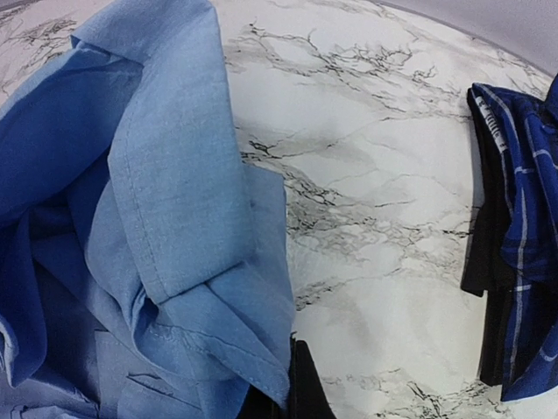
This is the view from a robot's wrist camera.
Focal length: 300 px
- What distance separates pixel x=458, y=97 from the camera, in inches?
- It's about 8.7 in away.
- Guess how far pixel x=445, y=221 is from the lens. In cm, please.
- Approximately 19.5 cm.
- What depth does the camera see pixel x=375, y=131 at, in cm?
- I'd say 21.0 cm.
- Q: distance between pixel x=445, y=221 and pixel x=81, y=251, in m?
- Best guess: 0.249 m.
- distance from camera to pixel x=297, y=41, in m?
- The depth is 0.228 m.
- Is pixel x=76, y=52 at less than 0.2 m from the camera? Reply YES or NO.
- YES
